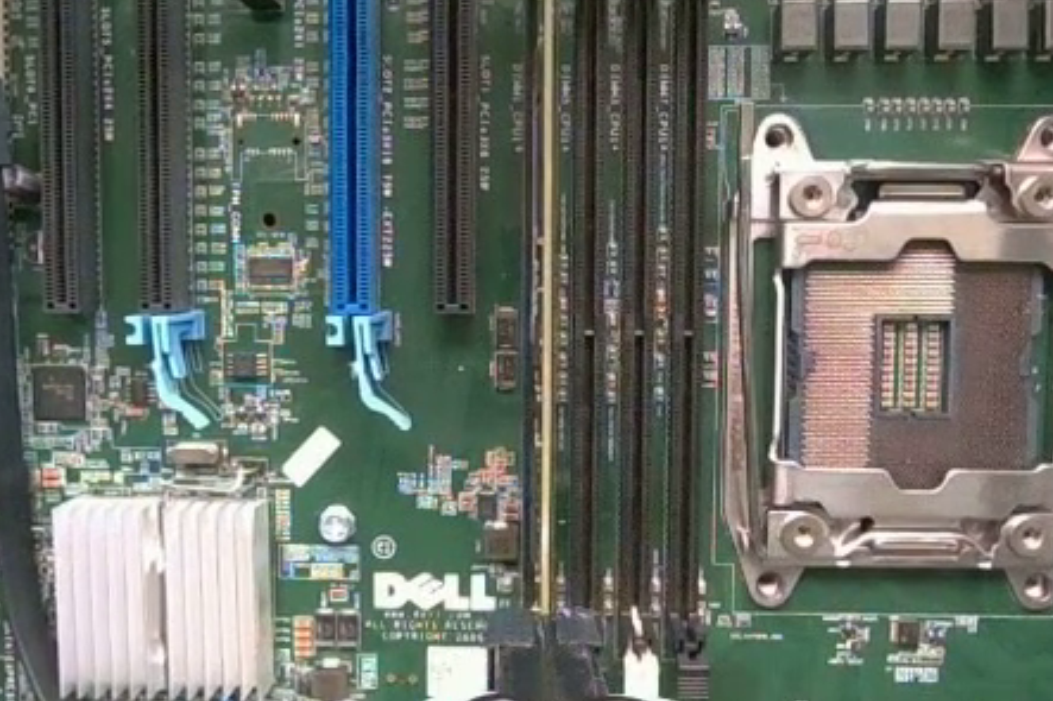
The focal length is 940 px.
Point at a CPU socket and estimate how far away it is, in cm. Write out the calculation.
Pixel: (913, 371)
Endpoints: (912, 165), (912, 566)
Span in pixels = 566 − 165 = 401 px
Physical span ≈ 8.4 cm
Distance = focal length × physical span ÷ span in pixels = 940 × 8.4 ÷ 401 = 19.7 cm
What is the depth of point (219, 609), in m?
0.198
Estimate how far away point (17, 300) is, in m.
0.206
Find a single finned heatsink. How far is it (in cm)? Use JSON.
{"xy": [162, 595], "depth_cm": 20.1}
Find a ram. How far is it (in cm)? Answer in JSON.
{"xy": [545, 267], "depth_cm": 16.9}
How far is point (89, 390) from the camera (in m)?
0.207
